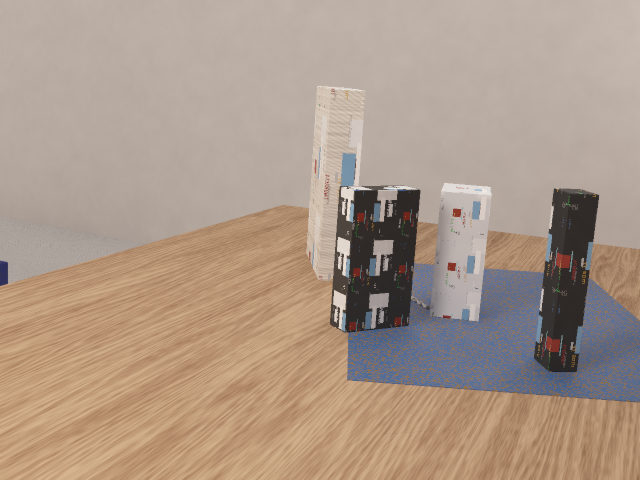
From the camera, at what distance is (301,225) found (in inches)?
70.38

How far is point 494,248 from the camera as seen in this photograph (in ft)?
5.496

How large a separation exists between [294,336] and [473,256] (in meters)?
0.270

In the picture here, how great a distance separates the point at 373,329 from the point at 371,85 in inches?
147.23

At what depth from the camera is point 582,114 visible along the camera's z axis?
417.9cm

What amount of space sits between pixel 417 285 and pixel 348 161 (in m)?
0.221

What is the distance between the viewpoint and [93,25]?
553.8cm

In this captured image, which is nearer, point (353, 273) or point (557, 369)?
point (557, 369)

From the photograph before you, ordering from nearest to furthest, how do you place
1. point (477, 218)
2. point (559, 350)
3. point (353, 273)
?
1. point (559, 350)
2. point (353, 273)
3. point (477, 218)

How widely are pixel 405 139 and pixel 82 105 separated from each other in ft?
7.606

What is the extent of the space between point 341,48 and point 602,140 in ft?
4.917

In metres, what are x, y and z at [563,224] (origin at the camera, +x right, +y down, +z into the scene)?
(0.266, -0.017, 0.933)

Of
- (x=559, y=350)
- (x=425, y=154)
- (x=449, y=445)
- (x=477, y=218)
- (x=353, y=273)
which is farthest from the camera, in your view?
(x=425, y=154)

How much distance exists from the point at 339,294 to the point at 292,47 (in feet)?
13.117

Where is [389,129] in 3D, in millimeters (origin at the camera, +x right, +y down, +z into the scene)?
(380, -604, 4667)

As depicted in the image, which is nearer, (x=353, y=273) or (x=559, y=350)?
(x=559, y=350)

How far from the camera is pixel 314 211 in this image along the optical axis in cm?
140.6

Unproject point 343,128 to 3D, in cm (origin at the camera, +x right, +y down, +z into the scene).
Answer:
(3.5, -16.6, 127.0)

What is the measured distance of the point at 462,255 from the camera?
1.130 metres

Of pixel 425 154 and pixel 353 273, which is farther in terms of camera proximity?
pixel 425 154

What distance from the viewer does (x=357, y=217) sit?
102.8 cm

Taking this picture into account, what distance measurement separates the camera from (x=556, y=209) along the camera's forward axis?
953 millimetres

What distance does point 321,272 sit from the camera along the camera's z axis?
1310mm
